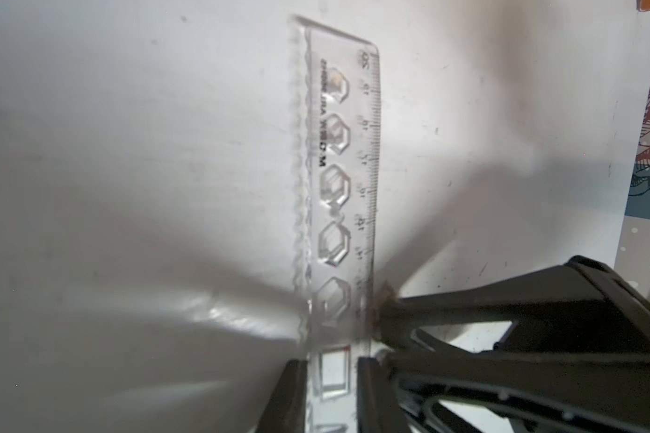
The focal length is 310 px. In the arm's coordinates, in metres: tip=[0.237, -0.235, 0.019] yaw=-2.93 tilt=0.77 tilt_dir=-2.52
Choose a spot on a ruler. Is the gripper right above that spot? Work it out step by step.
Ruler: pixel (337, 170)
Where the gripper would land: (320, 358)
Offset right in the picture: about 0.008 m
Offset up in the picture: about 0.057 m
Picture right, in the arm's axes = (cos(yaw), sin(yaw)) = (cos(-2.93), sin(-2.93)) = (-0.978, -0.210)
Picture up, in the arm's axes = (-sin(yaw), cos(yaw)) = (0.210, -0.978)
Move = offset right * picture right + offset up * picture up = 0.008 * (-0.978, -0.210) + 0.057 * (0.210, -0.978) = (0.004, -0.057) m
Target = tip + move = (0.237, -0.235) + (0.004, -0.057) = (0.241, -0.292) m
Length of the move = sqrt(0.004^2 + (-0.057)^2) = 0.057 m
Lined up (within 0.02 m)? 0.057 >= 0.02, so no
